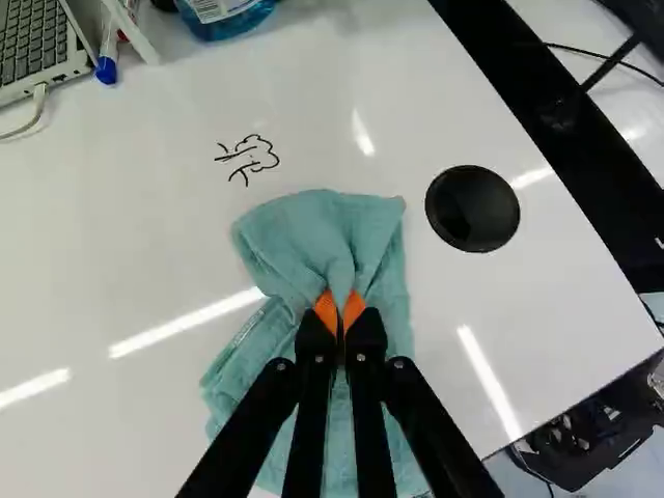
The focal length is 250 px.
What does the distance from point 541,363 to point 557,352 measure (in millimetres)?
18

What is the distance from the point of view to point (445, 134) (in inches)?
10.17

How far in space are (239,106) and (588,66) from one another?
1.310ft

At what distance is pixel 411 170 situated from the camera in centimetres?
24.9

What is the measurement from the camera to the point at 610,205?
0.860 ft

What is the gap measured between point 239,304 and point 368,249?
0.124 metres

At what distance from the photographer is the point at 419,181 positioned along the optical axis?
24.6cm

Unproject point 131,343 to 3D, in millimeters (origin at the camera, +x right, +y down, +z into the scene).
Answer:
(-182, 74, 211)

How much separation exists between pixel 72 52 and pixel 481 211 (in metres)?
0.492

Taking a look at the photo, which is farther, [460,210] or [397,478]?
[460,210]

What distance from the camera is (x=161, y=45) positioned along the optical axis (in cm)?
28.8

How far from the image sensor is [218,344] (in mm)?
211

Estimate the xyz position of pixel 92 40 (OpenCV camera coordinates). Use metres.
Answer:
(-0.277, -0.243, 0.259)

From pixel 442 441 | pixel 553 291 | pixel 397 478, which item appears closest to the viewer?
pixel 442 441

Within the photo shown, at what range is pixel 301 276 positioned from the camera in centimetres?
19.2

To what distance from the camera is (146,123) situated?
262mm

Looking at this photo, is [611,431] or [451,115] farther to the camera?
[611,431]

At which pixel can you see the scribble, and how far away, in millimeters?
(249, 159), 253 millimeters

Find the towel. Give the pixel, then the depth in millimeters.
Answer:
[312, 237], 199 millimeters
